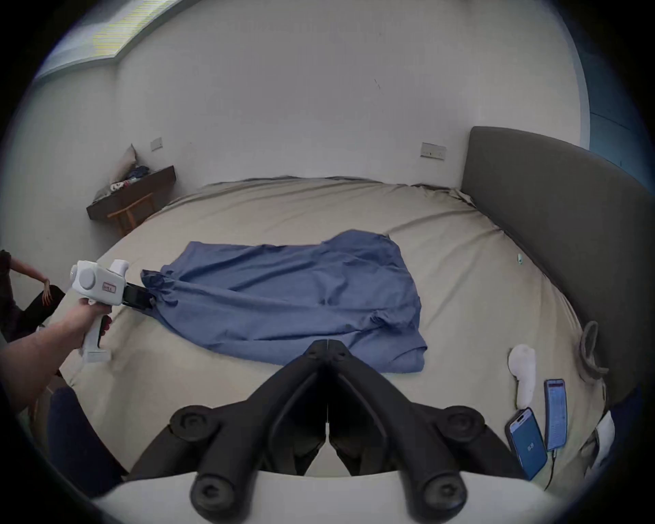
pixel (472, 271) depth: 44.4 cm
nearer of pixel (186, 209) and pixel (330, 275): pixel (330, 275)
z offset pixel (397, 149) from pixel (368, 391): 97.7 cm
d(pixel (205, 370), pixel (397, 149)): 135.5 cm
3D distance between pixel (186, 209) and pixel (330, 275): 94.3 cm
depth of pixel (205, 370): 24.9 cm
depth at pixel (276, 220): 67.8 cm
